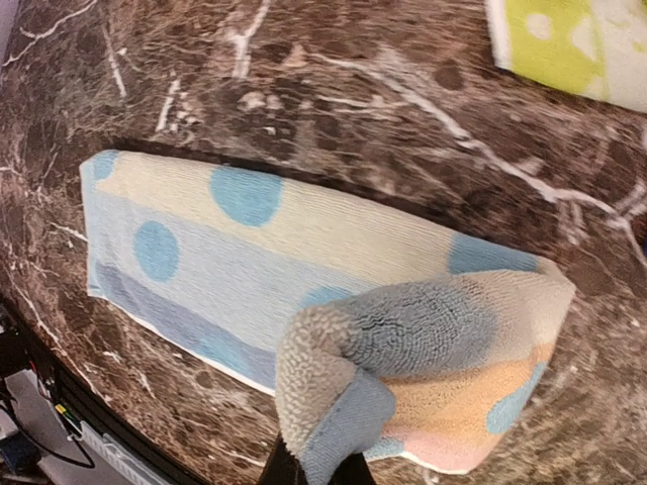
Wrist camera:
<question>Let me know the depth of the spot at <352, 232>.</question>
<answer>Around 0.173 meters.</answer>
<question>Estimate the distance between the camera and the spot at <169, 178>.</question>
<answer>Close to 0.207 meters.</answer>
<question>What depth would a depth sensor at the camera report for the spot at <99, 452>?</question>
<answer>It's about 0.346 meters away.</answer>
